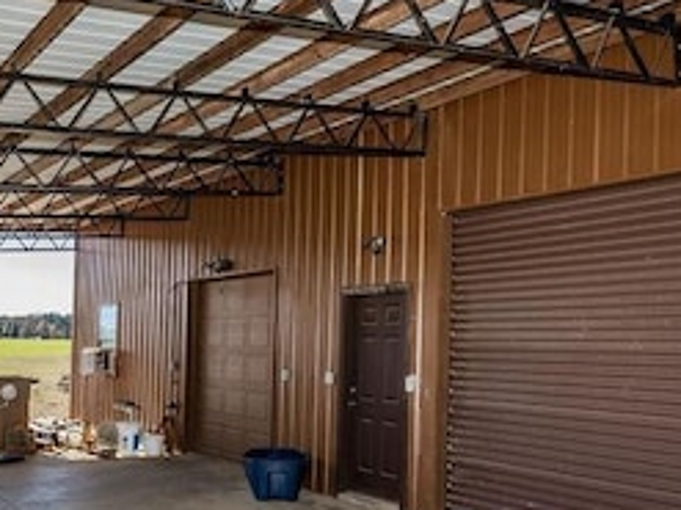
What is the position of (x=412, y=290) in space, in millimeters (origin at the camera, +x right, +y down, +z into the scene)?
(637, 355, 8121)

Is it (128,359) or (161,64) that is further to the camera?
(128,359)

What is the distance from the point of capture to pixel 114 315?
589 inches

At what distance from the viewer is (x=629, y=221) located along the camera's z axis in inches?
254

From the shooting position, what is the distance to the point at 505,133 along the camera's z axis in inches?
288

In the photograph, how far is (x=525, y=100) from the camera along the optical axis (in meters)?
7.17

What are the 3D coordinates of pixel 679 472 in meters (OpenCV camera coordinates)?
(2.26, 1.49, 5.95)

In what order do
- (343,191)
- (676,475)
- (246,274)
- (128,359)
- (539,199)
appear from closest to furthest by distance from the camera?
(676,475) < (539,199) < (343,191) < (246,274) < (128,359)

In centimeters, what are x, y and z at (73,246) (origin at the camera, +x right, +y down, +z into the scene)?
(-560, -14, 1776)

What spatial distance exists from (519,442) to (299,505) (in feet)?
7.85

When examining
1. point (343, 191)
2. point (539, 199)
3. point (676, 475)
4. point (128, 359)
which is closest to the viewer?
point (676, 475)

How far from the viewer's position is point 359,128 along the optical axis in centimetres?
862

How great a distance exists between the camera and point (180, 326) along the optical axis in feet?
41.3

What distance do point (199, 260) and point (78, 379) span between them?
18.3ft

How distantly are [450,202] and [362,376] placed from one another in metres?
2.12

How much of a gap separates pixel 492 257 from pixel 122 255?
896 centimetres

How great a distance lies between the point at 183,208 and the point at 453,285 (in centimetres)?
632

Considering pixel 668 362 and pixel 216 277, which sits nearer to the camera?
pixel 668 362

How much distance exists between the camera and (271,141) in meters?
7.98

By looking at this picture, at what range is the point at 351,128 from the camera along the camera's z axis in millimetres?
9170

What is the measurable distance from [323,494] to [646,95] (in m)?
4.99

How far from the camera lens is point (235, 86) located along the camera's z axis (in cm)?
773

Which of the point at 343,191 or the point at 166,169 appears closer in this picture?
the point at 343,191
